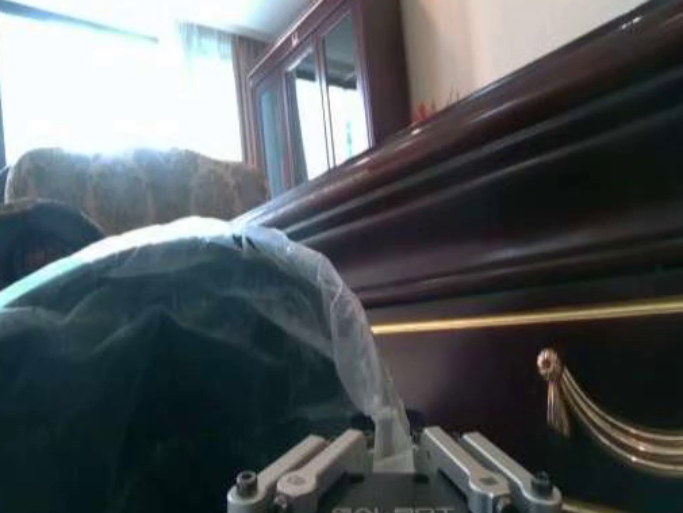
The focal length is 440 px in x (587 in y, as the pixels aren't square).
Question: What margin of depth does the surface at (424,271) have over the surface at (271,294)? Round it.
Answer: Roughly 10 cm.

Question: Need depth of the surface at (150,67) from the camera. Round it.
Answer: Roughly 377 cm.

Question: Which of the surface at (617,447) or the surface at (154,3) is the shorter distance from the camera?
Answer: The surface at (617,447).

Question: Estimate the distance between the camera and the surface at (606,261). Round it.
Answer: Roughly 25 cm.

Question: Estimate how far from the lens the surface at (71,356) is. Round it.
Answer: Roughly 24 cm.

